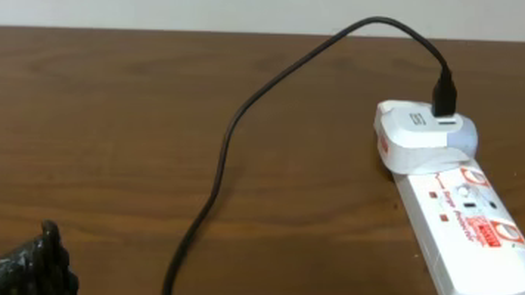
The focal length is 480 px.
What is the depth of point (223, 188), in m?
0.361
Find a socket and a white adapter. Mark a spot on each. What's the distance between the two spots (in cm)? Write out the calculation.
Socket: at (463, 221), depth ~ 30.5 cm
White adapter: at (421, 130), depth ~ 33.7 cm
Difference in the image plane ~ 6.0 cm
Depth difference = 33.7 - 30.5 = 3.2 cm
Straight-line distance = sqrt(difference in the image plane**2 + depth difference**2) = sqrt(6.0**2 + 3.2**2) = 6.8 cm
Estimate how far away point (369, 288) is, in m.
0.289
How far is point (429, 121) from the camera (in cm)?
34.6
